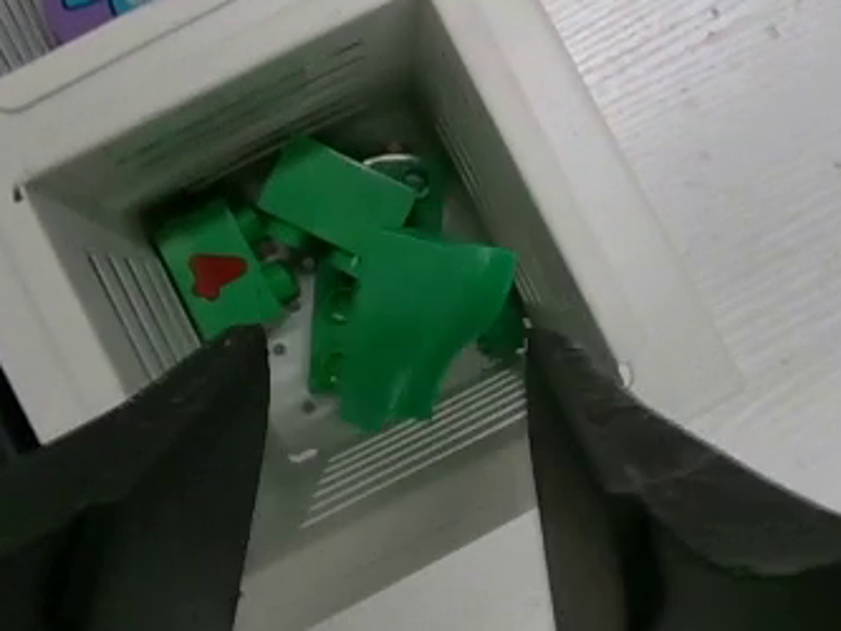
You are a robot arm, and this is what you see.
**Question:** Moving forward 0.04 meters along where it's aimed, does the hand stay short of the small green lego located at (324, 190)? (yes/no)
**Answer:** Yes

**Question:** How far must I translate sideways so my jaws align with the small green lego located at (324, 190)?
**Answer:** Left 17 millimeters

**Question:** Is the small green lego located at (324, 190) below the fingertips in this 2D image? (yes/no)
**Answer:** No

